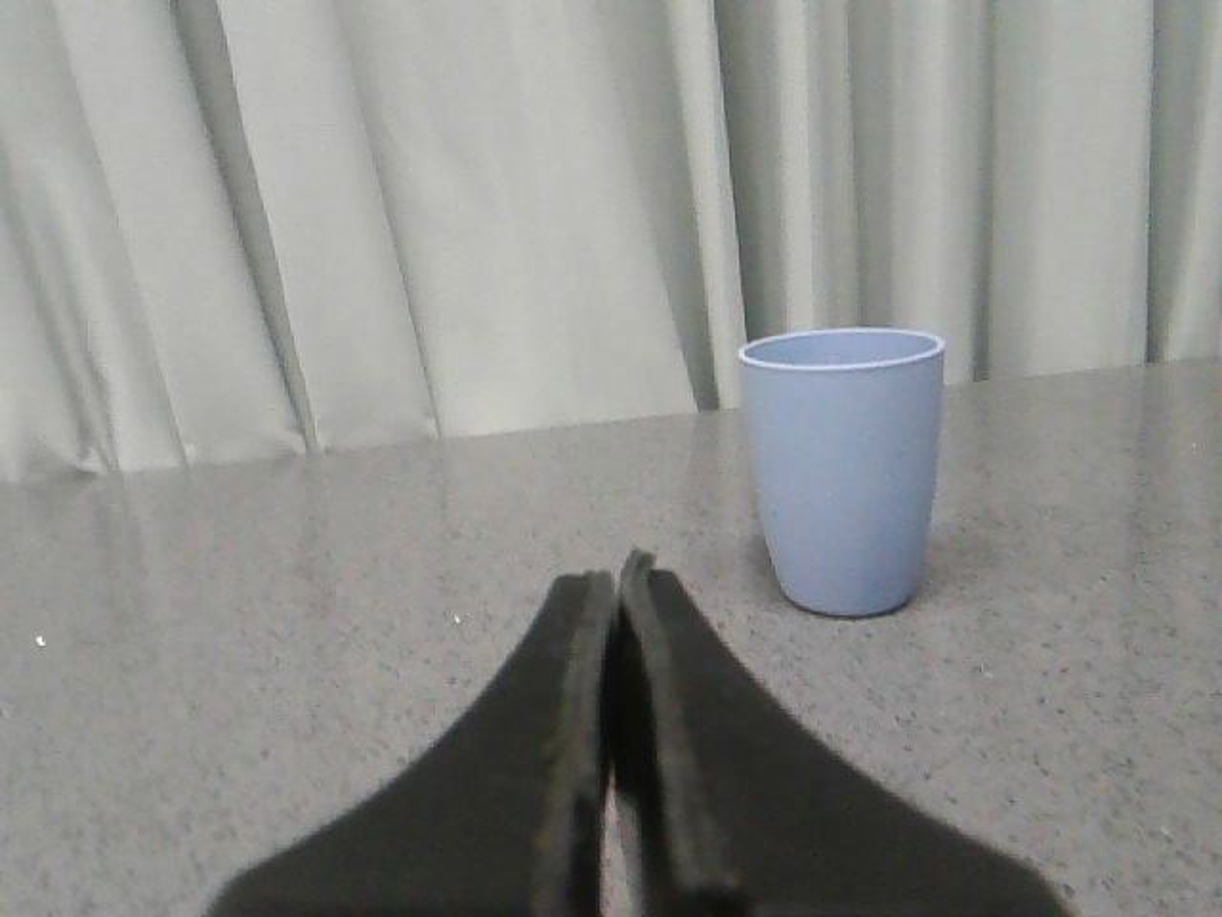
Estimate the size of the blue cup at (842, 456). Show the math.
Physical span ~ 12.1 cm
Opposite edges: (842, 329), (842, 616)
Span in the image = 616 - 329 = 287 px
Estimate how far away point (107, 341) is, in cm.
66.2
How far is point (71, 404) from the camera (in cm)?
67.7
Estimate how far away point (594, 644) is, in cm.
9.9
